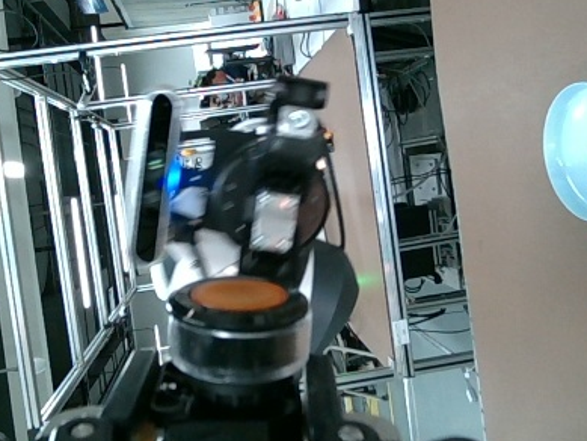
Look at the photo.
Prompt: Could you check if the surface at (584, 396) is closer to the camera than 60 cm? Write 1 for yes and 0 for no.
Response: 0

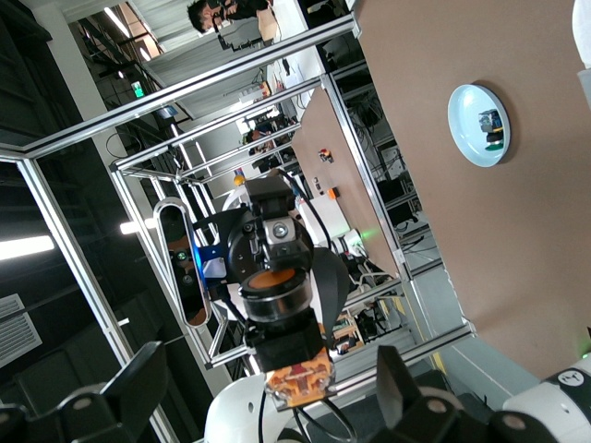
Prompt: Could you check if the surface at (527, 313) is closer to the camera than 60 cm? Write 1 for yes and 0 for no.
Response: 0

